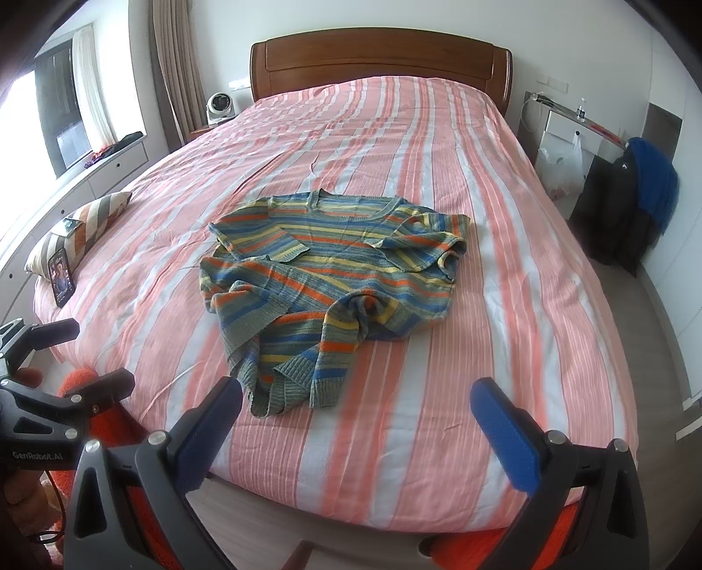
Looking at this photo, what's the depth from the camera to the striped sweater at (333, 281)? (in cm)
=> 33.0
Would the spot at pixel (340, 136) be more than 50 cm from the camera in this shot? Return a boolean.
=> True
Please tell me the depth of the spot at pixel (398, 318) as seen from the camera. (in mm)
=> 274
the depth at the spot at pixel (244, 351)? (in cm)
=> 26.8
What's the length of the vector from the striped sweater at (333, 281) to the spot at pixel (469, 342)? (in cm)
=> 18.1
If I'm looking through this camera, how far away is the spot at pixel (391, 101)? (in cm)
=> 112.5
